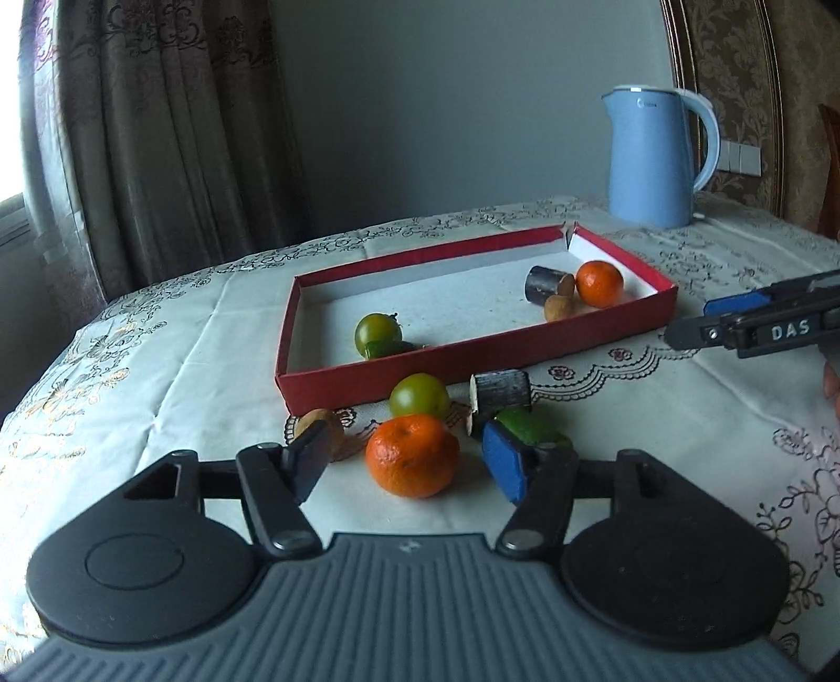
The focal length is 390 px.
I'd like to know which is nearer the camera: the small brown fruit near (558, 306) or the shallow red cardboard tray near (354, 382).
a. the small brown fruit
b. the shallow red cardboard tray

b

I'd like to know which is nearer the camera: the big orange tangerine near (412, 453) or the green tomato near (421, 394).
a. the green tomato
b. the big orange tangerine

b

gripper aperture needed for the big orange tangerine near (412, 453)?
a. 45 millimeters
b. 10 millimeters
c. 21 millimeters
d. 96 millimeters

a

